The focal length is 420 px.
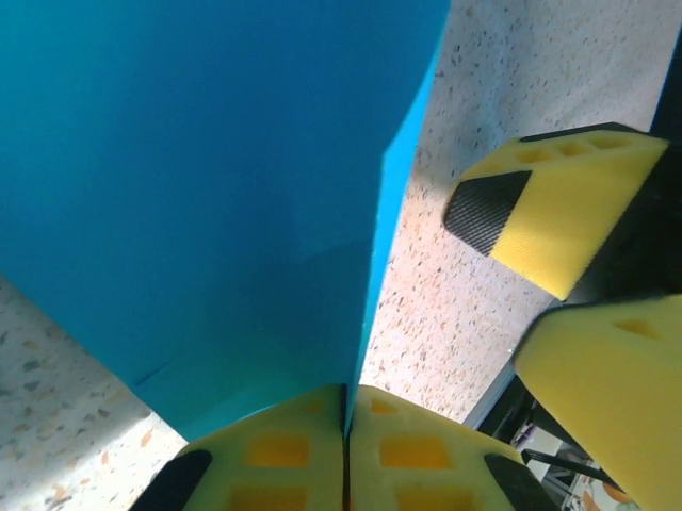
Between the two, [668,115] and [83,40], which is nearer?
[83,40]

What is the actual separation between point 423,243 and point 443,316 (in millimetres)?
51

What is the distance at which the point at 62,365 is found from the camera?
0.241ft

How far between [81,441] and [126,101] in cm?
6.5

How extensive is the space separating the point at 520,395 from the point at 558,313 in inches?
11.81

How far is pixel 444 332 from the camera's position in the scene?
19.8 centimetres

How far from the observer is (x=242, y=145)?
0.277 ft

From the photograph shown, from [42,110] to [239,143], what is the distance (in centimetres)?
3.3

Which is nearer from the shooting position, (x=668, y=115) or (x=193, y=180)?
(x=193, y=180)

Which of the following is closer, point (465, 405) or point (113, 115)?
point (113, 115)

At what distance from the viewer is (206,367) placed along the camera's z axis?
9.6 centimetres

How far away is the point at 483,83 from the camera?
148 millimetres

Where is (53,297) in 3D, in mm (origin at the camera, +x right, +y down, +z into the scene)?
(-48, 7, 69)

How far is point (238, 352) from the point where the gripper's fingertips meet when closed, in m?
0.03

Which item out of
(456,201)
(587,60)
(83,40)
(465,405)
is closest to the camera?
(83,40)

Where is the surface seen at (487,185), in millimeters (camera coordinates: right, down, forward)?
(42, -20, 118)

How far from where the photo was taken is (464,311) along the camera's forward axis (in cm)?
20.7

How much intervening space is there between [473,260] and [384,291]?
0.07 metres

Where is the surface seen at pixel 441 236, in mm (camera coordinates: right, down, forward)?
(40, -7, 163)

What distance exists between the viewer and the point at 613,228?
0.13 m

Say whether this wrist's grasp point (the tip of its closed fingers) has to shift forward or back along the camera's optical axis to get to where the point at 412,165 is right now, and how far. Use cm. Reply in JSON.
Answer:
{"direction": "forward", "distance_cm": 4.0}

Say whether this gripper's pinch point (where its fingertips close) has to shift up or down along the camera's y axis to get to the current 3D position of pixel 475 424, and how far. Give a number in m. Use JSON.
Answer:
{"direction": "down", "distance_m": 0.089}

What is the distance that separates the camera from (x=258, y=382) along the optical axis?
10.2 centimetres

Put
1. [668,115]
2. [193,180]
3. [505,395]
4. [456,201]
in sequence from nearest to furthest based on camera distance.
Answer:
[193,180] → [456,201] → [505,395] → [668,115]

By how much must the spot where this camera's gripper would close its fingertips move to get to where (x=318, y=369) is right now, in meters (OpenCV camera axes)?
(-0.007, -0.006, 0.009)

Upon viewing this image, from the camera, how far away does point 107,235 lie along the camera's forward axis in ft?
0.24

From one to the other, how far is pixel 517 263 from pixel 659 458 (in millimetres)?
77
